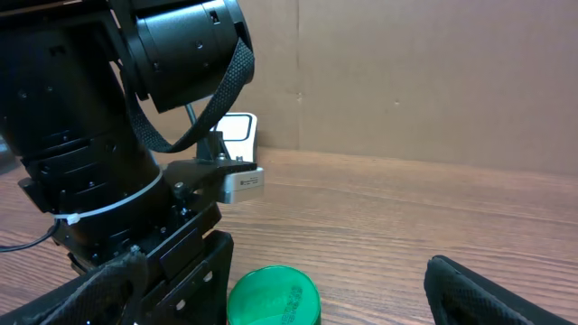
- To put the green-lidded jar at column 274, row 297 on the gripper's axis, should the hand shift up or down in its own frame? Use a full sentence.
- To aim directly at the green-lidded jar at column 274, row 297, the end effector must shift, in its own frame, down.
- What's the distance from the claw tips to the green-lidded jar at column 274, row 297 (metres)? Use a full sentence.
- The distance from the fingertips to the green-lidded jar at column 274, row 297 is 0.128m.
